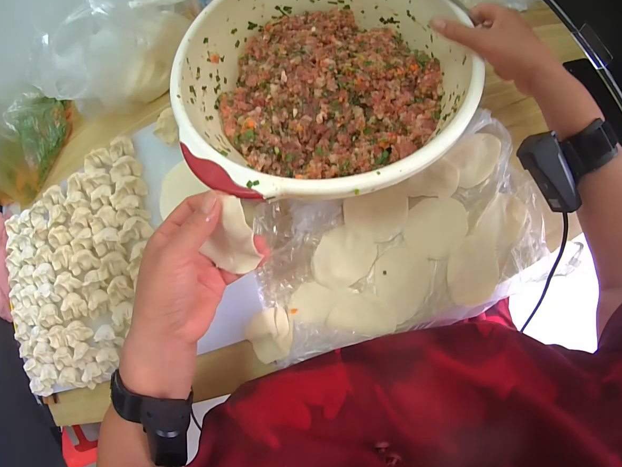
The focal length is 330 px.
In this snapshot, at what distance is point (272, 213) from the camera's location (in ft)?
1.168

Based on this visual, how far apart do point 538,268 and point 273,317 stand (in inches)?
11.81

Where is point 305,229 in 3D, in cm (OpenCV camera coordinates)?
(-0.6, -0.4, 35.4)

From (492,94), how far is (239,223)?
1.158ft

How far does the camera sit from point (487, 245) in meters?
0.317

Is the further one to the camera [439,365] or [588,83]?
[588,83]

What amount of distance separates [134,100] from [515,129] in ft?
1.728

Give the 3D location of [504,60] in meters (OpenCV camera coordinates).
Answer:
(0.164, -0.150, 0.216)

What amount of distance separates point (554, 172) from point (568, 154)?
1.07 inches

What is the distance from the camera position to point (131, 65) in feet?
1.139

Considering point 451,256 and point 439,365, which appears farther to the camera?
point 451,256

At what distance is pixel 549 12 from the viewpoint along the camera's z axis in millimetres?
350

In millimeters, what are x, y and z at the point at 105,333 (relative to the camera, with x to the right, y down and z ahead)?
(-262, 126, 340)

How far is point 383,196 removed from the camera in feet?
1.146

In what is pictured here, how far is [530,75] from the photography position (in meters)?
0.205

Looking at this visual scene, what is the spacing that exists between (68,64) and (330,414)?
0.479 m

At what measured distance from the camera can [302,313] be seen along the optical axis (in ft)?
1.133

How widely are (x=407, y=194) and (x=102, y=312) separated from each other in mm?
403

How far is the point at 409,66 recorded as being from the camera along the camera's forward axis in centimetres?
32.5

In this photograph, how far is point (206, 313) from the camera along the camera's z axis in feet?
0.818
